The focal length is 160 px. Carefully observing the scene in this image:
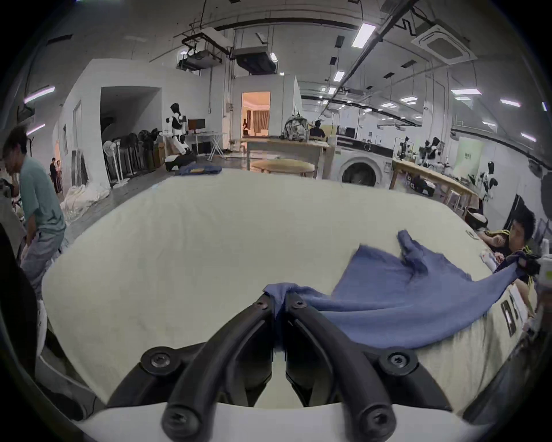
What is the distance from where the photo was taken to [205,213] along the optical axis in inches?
19.42

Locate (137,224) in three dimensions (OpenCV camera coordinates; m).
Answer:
(-0.443, 0.010, 0.402)

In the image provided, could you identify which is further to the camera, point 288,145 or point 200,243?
point 288,145

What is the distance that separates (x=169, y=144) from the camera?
3.681 meters

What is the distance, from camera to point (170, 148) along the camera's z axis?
12.312 ft

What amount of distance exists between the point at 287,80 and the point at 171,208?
6422 millimetres

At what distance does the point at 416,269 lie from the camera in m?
0.311

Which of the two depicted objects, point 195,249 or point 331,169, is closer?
point 195,249

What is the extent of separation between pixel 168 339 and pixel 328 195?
0.758m

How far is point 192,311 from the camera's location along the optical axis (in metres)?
0.227

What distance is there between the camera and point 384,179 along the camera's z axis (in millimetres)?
1321

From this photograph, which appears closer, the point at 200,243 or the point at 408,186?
the point at 200,243

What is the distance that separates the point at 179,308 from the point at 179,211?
1.161 feet

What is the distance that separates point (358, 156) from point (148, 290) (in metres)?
1.583

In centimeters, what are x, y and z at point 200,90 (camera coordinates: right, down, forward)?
(-260.9, -454.6, 407.4)

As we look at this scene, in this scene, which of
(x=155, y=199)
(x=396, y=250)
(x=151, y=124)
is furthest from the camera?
(x=151, y=124)

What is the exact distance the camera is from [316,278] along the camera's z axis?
1.052 ft

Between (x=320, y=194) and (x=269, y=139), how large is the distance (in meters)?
1.033

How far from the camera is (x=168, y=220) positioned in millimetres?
441

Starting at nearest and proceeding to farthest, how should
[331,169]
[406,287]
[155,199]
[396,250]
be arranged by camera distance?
[406,287] → [396,250] → [155,199] → [331,169]

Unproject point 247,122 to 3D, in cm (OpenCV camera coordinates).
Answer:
(-115.4, -398.2, 573.4)

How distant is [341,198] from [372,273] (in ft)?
1.463

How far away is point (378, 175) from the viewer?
1.322 metres
